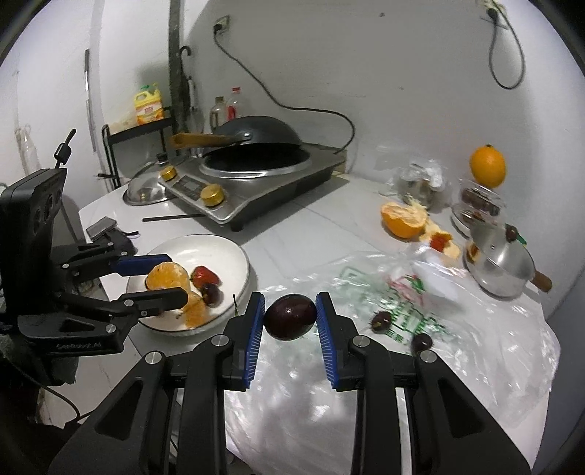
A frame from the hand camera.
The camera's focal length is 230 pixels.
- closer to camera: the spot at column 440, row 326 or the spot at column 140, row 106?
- the spot at column 440, row 326
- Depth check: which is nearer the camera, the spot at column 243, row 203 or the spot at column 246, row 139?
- the spot at column 243, row 203
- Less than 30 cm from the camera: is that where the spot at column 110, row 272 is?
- yes
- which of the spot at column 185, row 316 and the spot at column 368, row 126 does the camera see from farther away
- the spot at column 368, row 126
